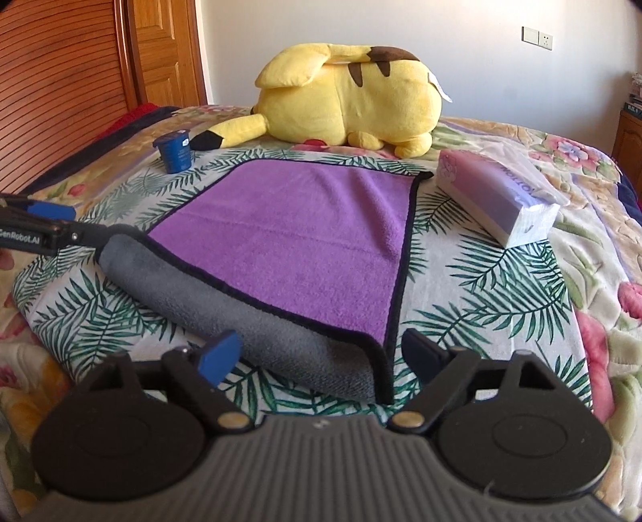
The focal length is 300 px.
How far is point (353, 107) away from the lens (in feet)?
1.667

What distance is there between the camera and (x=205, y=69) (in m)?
1.497

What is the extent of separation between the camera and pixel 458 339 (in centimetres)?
19.9

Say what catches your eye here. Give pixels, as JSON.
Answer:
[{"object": "wooden wardrobe", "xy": [60, 80]}]

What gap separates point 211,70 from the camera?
1526mm

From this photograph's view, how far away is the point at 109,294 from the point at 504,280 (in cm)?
38.4

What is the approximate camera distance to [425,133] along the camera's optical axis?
50.9cm

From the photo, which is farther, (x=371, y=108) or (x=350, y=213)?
(x=371, y=108)

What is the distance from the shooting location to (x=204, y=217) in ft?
1.071

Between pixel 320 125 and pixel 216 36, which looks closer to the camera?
pixel 320 125

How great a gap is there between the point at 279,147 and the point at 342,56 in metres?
0.226

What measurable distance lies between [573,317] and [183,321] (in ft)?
1.111

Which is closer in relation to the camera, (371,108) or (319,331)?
(319,331)

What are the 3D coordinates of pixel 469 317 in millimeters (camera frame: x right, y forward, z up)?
(116, 213, -43)

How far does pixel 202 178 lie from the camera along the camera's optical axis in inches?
16.80

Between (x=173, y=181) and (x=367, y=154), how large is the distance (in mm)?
345

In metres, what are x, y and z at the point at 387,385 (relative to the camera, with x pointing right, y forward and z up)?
(0.036, 0.153, -0.067)

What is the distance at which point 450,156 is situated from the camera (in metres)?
0.336
